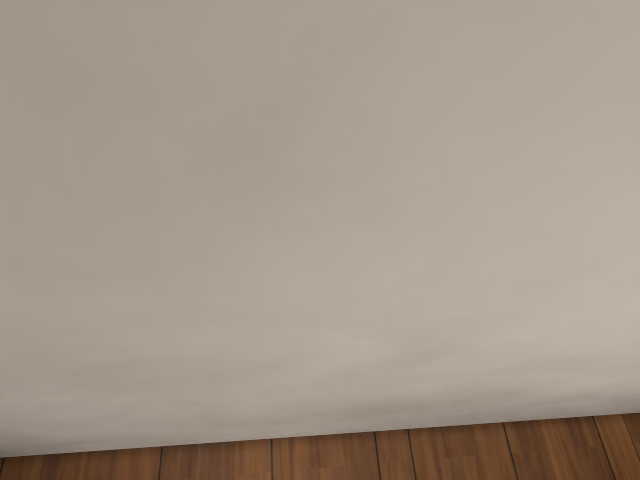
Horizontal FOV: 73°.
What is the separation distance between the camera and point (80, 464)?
1389 mm

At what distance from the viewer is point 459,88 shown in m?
0.21

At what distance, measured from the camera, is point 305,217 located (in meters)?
0.30

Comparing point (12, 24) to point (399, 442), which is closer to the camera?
point (12, 24)

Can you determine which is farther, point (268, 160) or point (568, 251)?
point (568, 251)

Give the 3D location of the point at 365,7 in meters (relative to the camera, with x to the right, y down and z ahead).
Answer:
(0.018, -0.090, 0.169)

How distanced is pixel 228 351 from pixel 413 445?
120.8 centimetres

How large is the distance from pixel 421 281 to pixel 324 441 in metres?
1.27

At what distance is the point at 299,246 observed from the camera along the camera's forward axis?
33.1cm

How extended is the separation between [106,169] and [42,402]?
2.233ft

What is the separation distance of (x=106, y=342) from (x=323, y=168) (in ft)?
1.23

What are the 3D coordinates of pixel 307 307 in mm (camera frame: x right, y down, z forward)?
(-13, 69, 442)

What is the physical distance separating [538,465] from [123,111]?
1796 millimetres

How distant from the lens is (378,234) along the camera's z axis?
0.32 metres

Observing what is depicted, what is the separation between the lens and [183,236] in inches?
12.03

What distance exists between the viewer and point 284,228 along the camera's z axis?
1.005ft

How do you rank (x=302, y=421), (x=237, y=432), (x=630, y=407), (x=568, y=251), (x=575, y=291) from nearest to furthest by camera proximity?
(x=568, y=251), (x=575, y=291), (x=302, y=421), (x=237, y=432), (x=630, y=407)

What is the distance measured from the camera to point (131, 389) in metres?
0.70

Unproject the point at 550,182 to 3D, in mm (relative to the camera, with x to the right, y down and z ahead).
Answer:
(149, -37, 282)

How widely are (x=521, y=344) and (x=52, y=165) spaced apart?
62.5cm

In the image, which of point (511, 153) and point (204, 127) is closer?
point (204, 127)

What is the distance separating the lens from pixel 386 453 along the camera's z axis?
1.50m

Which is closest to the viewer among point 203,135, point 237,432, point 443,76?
point 443,76
